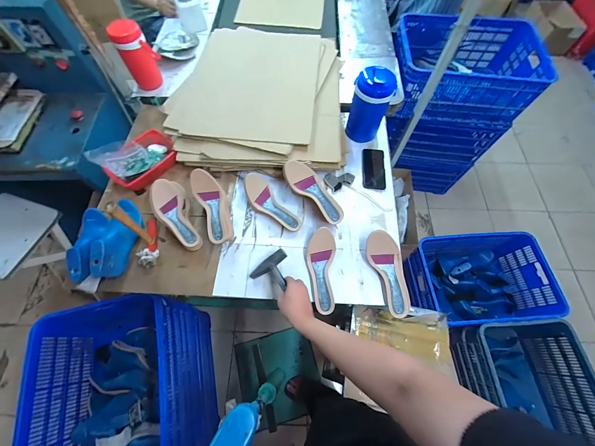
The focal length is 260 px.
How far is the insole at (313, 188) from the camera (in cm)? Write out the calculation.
Edges: (285, 163), (342, 220)
Physical size across the line of sight ~ 24.6 cm
Size in pixels = sqrt((342 - 285)**2 + (220 - 163)**2) = 81 px
Depth = focal length * physical size / size in pixels = 260 * 24.6 / 81 = 79.0 cm
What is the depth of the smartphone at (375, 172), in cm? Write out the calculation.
Edges: (374, 149), (373, 189)
Physical size across the line of sight ~ 14.5 cm
Size in pixels = sqrt((374 - 373)**2 + (189 - 149)**2) = 40 px
Depth = focal length * physical size / size in pixels = 260 * 14.5 / 40 = 94.2 cm
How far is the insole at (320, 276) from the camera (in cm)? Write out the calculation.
Edges: (322, 226), (321, 314)
Physical size across the line of sight ~ 25.3 cm
Size in pixels = sqrt((322 - 321)**2 + (314 - 226)**2) = 88 px
Depth = focal length * physical size / size in pixels = 260 * 25.3 / 88 = 74.8 cm
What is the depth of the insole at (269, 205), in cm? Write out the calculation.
Edges: (247, 174), (295, 231)
Physical size across the line of sight ~ 24.0 cm
Size in pixels = sqrt((295 - 247)**2 + (231 - 174)**2) = 75 px
Depth = focal length * physical size / size in pixels = 260 * 24.0 / 75 = 83.2 cm
